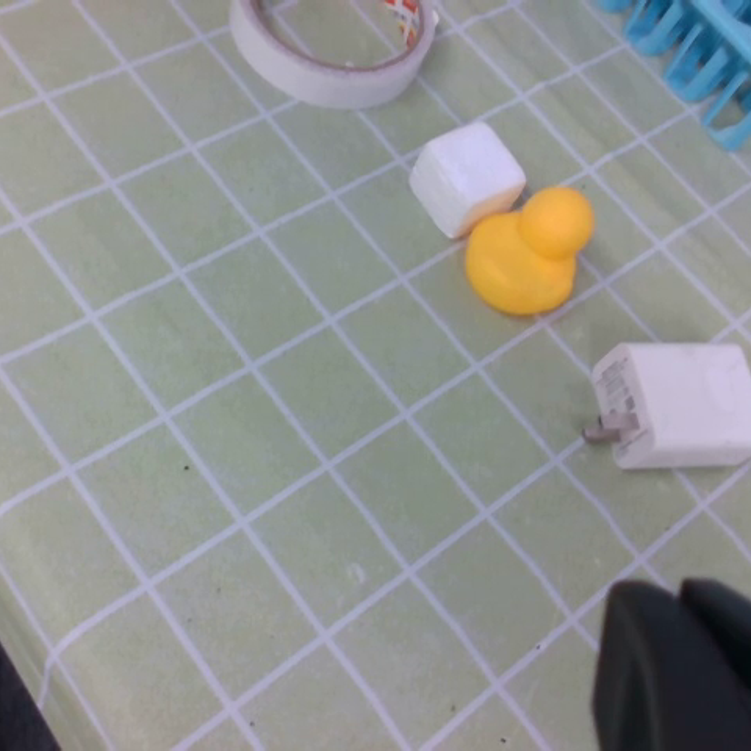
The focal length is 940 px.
Question: If detections are sorted by top-left-origin y in ascending order, which comes first, the white charger at (x=681, y=406) or the tape roll at (x=316, y=82)?
Answer: the tape roll

Question: A cursor meant for the white charger at (x=681, y=406) was placed on the small white cube at (x=465, y=179) by mistake. Which direction, as seen in this photo, corrects it: right or left?
Answer: right

Question: Which vertical edge of the frame is the closest one to the white charger at (x=681, y=406), right or left?
Answer: right

Question: With only rightward moves allowed in the camera's view, which of the small white cube at (x=465, y=179) or the tape roll at (x=316, y=82) should be moved to close the gap between them?
Answer: the tape roll

Question: Would the tape roll at (x=316, y=82) have a bigger row number than the white charger at (x=681, y=406) in an image array where row 0 is the top?
Answer: no

